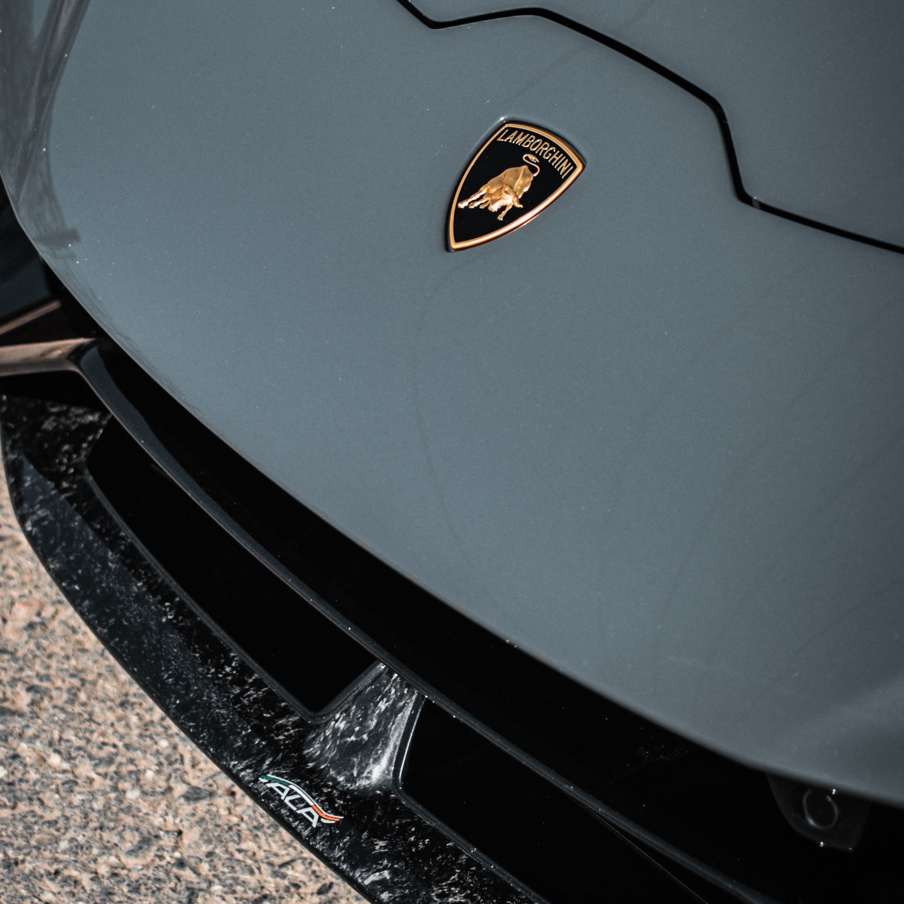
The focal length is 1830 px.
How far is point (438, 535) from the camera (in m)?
0.929
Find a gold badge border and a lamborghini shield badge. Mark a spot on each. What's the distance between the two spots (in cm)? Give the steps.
Gold badge border: pixel (523, 216), depth ≈ 99.0 cm
Lamborghini shield badge: pixel (510, 184), depth ≈ 99.6 cm
Gap in the image plane ≈ 1.9 cm
Depth gap = 99.6 − 99.0 = 0.6 cm
Straight-line distance = √(gap in the image plane² + depth gap²) = √(1.9² + 0.6²) = 2.0 cm
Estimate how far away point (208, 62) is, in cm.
104.5
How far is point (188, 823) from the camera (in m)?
1.235
